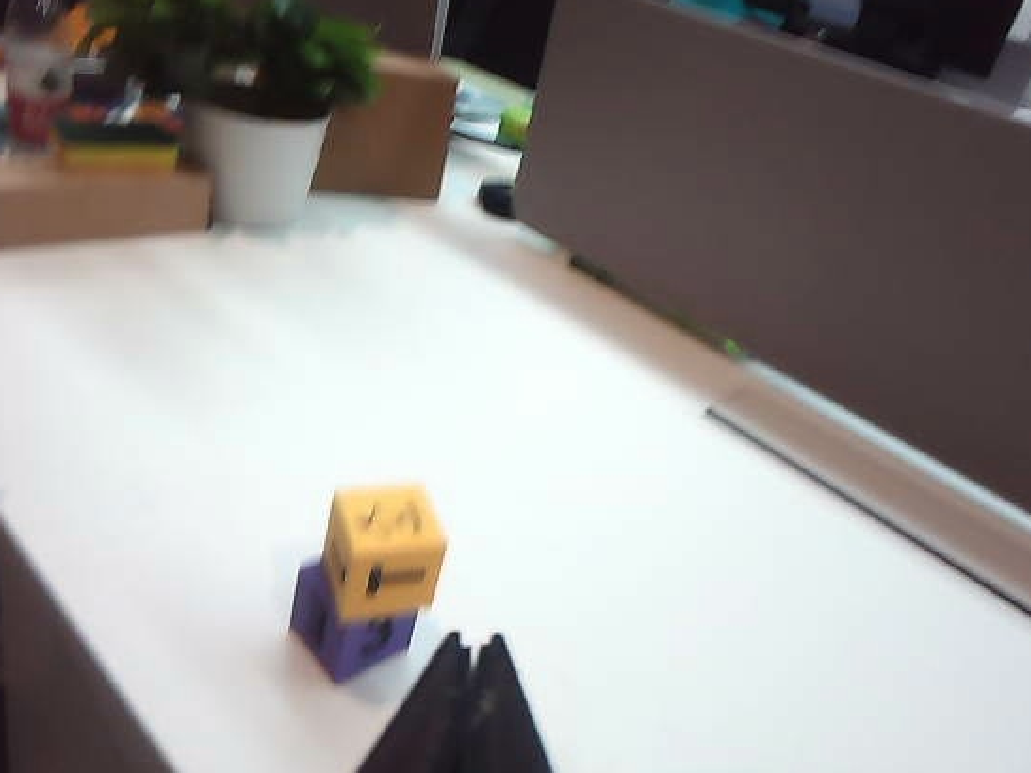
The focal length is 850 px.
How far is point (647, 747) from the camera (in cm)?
48.5
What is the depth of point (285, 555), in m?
0.549
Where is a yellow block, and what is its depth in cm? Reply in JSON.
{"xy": [385, 545], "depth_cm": 43.7}
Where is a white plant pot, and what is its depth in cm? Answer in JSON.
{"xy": [259, 159], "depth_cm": 91.5}
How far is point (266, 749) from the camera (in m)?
0.429
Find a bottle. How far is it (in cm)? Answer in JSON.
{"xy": [38, 61], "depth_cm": 91.6}
